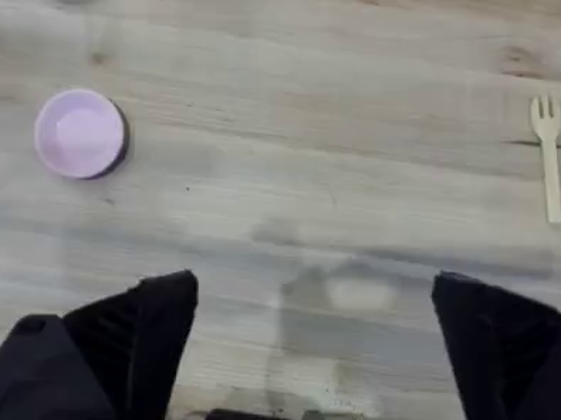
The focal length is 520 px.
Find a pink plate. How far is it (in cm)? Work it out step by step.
Position in the image: (81, 129)
Edge pixels: (34, 134), (125, 134)
Apparent span = 125 − 34 = 91 px
Physical span ≈ 8.1 cm
Distance from the camera = focal length × physical span ÷ apparent span = 520 × 8.1 ÷ 91 = 46.3 cm
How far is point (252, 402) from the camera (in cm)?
46.7
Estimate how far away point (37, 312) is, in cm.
47.2
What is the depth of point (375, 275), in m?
0.47
